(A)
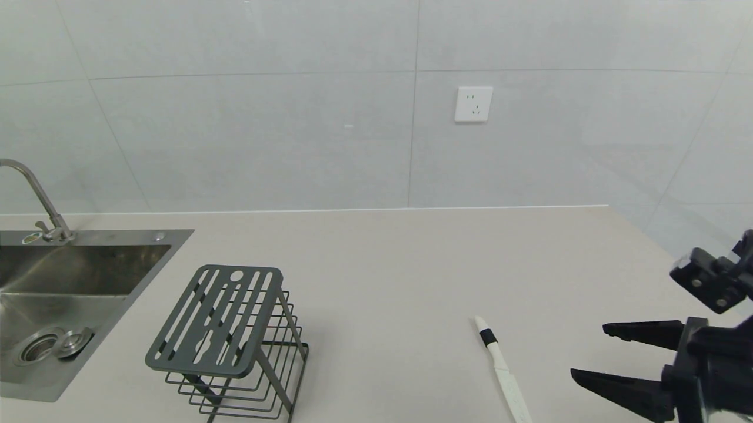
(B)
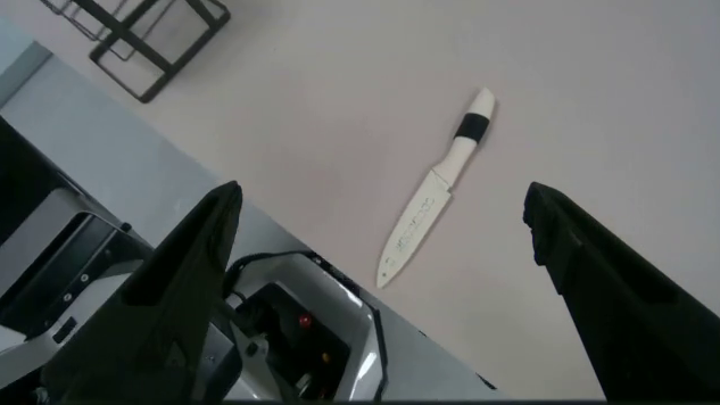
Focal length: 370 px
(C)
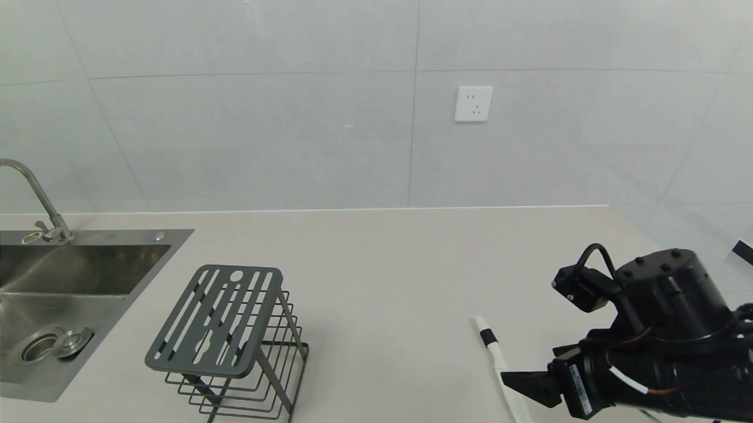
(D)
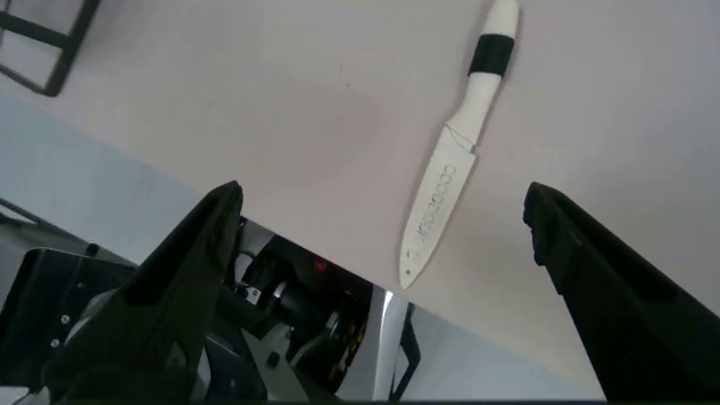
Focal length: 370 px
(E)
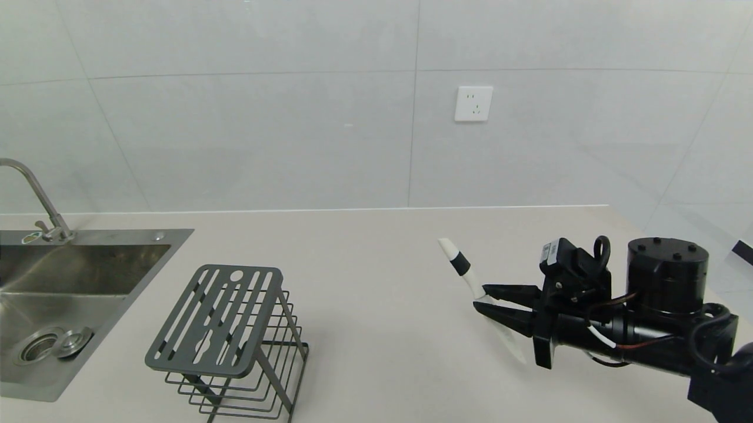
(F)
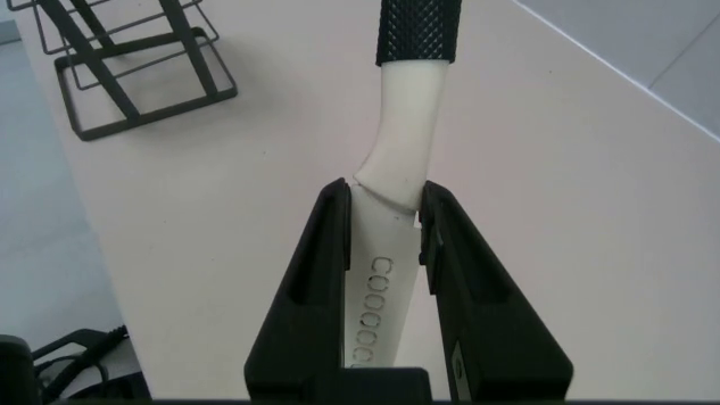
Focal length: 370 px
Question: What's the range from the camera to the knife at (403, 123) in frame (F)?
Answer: 105 mm, roughly.

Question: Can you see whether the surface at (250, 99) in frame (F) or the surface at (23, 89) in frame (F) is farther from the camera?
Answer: The surface at (23, 89) in frame (F), I'd say.

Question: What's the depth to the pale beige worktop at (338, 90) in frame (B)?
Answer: I'd estimate 373 mm.

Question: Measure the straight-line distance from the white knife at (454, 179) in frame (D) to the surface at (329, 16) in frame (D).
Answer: 144 mm or so.

